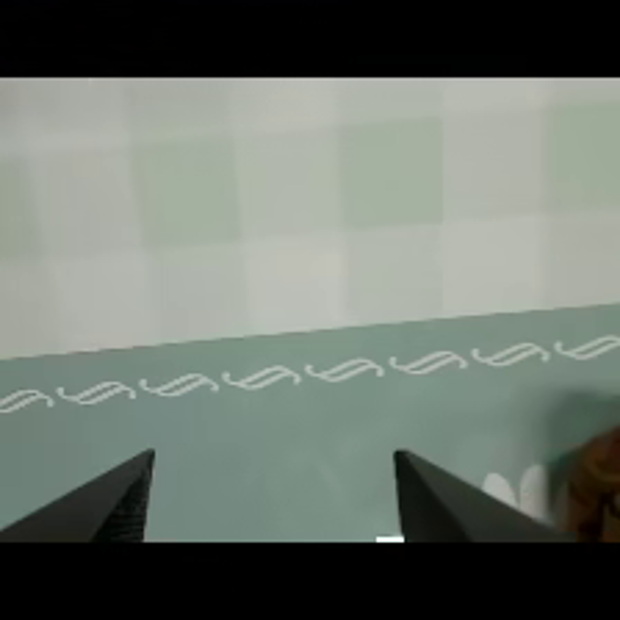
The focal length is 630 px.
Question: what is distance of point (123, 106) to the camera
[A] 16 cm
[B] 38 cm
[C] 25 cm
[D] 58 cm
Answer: C

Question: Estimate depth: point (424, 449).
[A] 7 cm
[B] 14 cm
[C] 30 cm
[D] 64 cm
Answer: C

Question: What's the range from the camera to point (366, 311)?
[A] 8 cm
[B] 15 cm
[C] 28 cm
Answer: C

